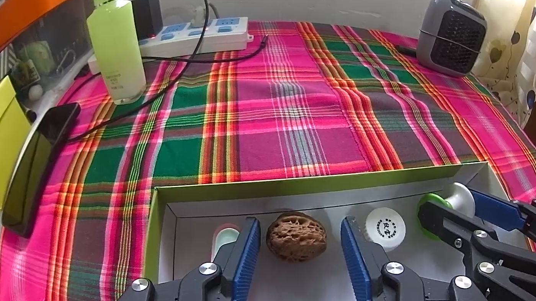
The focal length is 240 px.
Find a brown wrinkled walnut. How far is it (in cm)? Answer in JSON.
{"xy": [296, 238], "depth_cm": 11.3}
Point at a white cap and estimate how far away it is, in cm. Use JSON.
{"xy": [386, 228], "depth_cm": 12.7}
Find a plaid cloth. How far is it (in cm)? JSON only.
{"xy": [329, 99], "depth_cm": 22.1}
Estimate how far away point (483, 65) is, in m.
0.477
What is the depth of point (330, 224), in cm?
14.5
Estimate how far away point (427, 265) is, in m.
0.132
